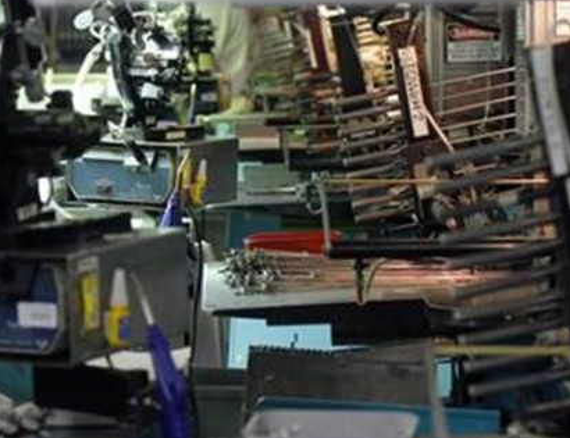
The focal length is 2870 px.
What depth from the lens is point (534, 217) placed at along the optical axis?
164 inches

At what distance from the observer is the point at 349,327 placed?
6360 millimetres

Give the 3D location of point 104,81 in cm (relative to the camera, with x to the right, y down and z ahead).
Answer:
(-71, -54, 1133)

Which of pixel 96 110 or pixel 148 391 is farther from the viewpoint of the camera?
pixel 96 110

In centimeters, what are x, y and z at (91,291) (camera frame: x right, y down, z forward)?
(-28, 11, 421)

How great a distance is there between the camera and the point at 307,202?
30.6ft

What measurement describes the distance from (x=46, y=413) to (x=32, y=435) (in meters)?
0.17

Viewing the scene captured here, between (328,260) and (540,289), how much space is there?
2.81 meters

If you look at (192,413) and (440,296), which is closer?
(192,413)

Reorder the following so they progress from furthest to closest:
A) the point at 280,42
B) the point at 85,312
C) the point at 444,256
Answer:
the point at 280,42, the point at 444,256, the point at 85,312

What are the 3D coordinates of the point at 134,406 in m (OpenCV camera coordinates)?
(-0.23, 0.29, 4.40)

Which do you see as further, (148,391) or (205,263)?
(205,263)

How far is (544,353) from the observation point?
12.6 ft

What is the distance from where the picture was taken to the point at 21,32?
4.50m

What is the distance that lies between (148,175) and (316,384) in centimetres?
376

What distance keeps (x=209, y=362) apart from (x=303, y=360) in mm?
1191

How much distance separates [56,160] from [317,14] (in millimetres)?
6636

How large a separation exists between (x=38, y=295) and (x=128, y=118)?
500 cm

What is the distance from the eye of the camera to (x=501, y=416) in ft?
14.8

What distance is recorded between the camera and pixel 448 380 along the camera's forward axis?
6052 millimetres

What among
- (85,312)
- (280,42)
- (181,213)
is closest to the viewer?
(85,312)

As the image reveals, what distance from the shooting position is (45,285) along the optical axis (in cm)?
417

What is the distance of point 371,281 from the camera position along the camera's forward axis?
6.60m
